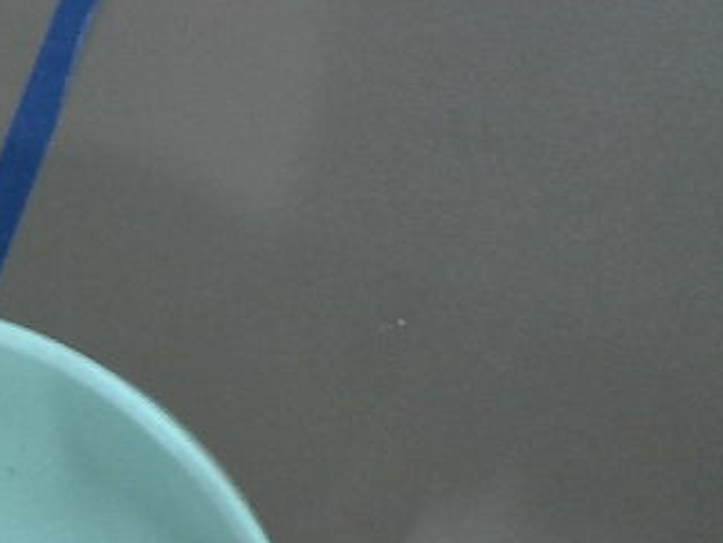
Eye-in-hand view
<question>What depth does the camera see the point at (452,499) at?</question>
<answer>Depth: 8.3in.</answer>
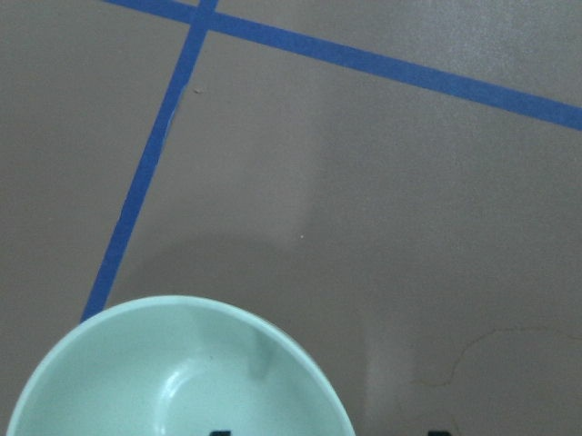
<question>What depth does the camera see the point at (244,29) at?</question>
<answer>Depth: 8.5in.</answer>
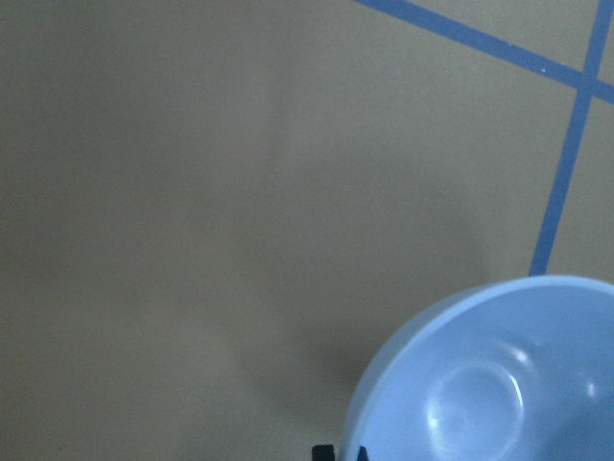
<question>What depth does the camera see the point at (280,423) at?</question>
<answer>Depth: 8.7in.</answer>
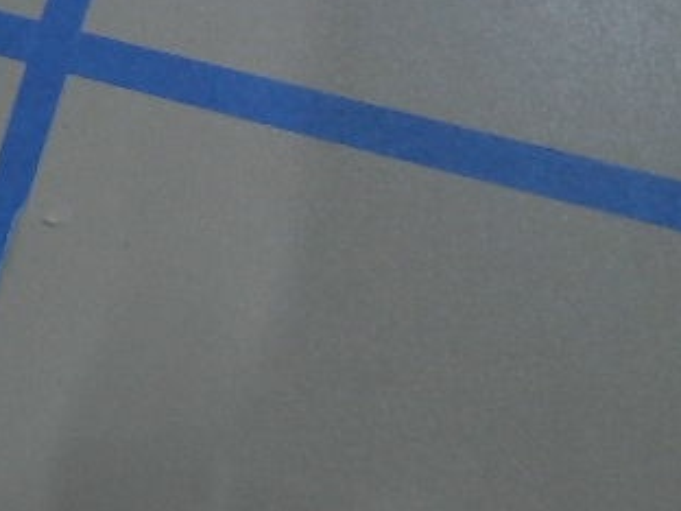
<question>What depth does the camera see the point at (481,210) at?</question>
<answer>Depth: 8.4in.</answer>
